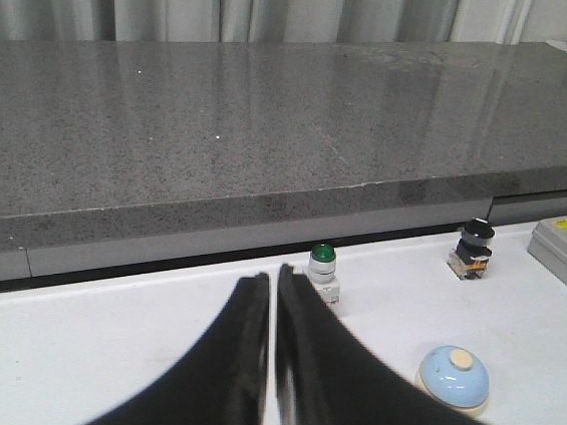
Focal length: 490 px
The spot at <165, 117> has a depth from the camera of 69.9 centimetres.
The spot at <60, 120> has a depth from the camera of 65.8 centimetres.
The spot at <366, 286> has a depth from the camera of 57.8 centimetres.
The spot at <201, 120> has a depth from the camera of 70.0 centimetres.
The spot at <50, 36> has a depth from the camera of 99.9 centimetres.
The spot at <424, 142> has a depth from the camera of 70.0 centimetres.
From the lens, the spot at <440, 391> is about 44.1 centimetres away.
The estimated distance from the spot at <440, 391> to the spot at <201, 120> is 46.3 centimetres.
